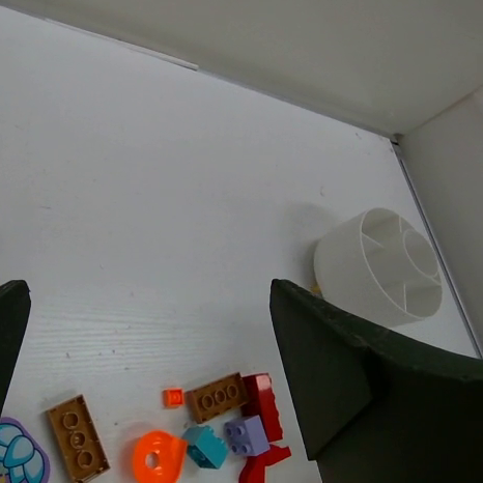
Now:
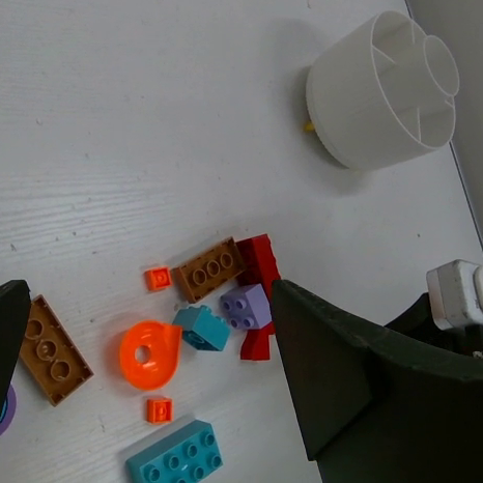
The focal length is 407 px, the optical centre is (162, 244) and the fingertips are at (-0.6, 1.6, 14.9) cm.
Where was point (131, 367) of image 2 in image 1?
[141, 469]
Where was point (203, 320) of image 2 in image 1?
[206, 438]
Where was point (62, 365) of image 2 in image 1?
[87, 455]
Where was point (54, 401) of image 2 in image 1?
out of view
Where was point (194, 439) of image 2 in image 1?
out of view
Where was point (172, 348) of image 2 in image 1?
[177, 459]
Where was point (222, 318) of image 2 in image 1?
[223, 440]
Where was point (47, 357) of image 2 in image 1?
[77, 446]
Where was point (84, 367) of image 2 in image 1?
[103, 460]
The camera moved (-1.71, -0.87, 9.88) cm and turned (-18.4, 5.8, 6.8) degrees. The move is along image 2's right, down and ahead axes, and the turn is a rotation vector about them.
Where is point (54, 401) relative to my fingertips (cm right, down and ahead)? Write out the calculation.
In image 1: out of view, so can't triangulate
Depth by eye ≈ 24.9 cm
Right of the camera = (x − centre x) × depth ÷ focal length = (54 − 162) × 24.9 ÷ 407 = -6.6 cm
Down from the camera = (y − centre y) × depth ÷ focal length = (401 − 244) × 24.9 ÷ 407 = 9.6 cm
Offset = (right, down, depth) − fingertips = (-6.6, 9.6, 24.9) − (-0.6, 1.6, 14.9) = (-6.0, 8.0, 10.0) cm
Between the fingers? no
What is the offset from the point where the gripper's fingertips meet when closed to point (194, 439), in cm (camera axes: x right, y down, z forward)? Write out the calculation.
In image 1: out of view, so can't triangulate
Depth by eye ≈ 28.8 cm
Right of the camera ≈ 2.3 cm
Down from the camera ≈ 14.0 cm
Offset = (right, down, depth) − fingertips = (2.3, 14.0, 28.8) − (-0.6, 1.6, 14.9) = (2.9, 12.4, 13.9) cm
Between the fingers? no
